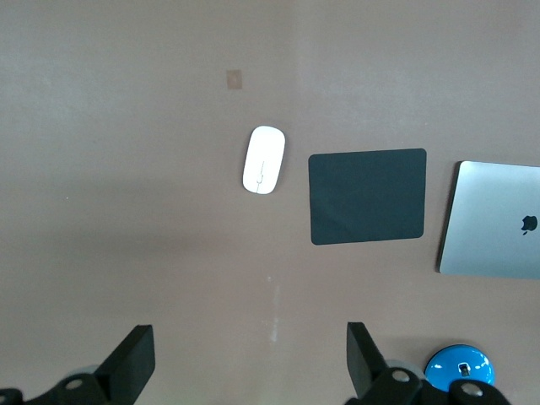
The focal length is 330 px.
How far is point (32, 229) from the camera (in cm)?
57.2
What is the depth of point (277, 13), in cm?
51.6
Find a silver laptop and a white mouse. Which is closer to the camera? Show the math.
Silver laptop: pixel (492, 240), depth ≈ 60.6 cm
White mouse: pixel (267, 143), depth ≈ 54.3 cm
Comparison: 54.3 < 60.6
Closer to the camera: white mouse
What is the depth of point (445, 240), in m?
0.60
